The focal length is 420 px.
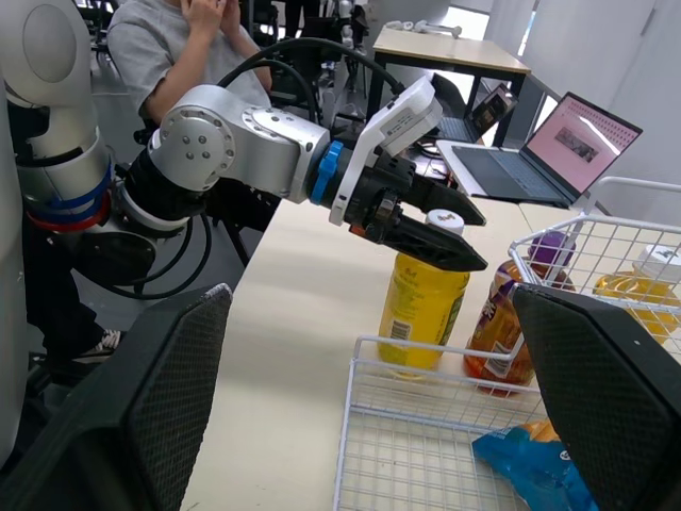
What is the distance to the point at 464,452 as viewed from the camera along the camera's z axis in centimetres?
31.7

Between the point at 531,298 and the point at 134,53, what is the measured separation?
1123mm

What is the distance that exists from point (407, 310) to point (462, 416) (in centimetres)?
9.9

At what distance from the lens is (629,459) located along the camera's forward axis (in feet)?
0.214

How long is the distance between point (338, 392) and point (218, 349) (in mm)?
278

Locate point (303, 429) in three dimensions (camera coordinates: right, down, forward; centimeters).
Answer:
(-3.1, 13.3, 32.0)

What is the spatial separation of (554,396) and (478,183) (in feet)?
3.296

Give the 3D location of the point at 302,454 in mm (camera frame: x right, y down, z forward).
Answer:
(-30, 145, 304)

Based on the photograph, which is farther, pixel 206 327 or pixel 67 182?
pixel 67 182

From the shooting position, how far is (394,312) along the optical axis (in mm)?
350

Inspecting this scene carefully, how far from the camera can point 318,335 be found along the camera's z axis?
0.403 metres

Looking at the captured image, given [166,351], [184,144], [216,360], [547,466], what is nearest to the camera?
[166,351]

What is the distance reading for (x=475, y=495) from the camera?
0.290 metres

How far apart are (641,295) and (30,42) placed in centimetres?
43.3

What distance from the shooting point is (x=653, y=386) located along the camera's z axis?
0.061m

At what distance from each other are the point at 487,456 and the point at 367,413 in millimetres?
94

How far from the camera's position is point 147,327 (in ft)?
0.235

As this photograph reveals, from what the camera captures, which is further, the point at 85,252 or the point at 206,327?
the point at 85,252

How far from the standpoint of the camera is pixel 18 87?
0.240 m

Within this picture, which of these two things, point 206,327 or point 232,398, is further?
point 232,398

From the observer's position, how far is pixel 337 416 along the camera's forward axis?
0.333 m

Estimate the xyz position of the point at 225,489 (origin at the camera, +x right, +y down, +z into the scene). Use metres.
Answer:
(-0.080, 0.156, 0.278)

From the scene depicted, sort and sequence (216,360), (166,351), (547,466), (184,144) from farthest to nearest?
(184,144)
(547,466)
(216,360)
(166,351)
